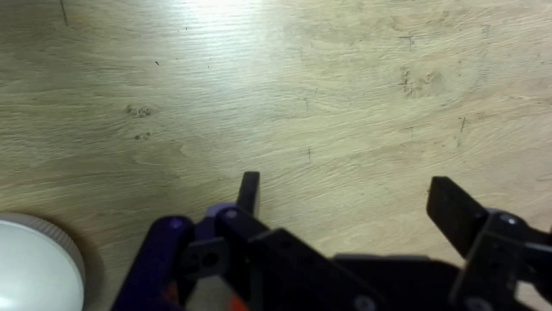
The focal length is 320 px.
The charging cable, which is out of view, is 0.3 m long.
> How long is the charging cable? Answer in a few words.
0.3 m
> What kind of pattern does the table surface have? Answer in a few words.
Wood grain with small knots
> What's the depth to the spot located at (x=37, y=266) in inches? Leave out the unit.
12.7
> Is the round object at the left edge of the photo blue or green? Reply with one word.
White
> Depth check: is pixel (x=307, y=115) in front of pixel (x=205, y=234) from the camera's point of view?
no
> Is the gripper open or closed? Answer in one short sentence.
The gripper is open.
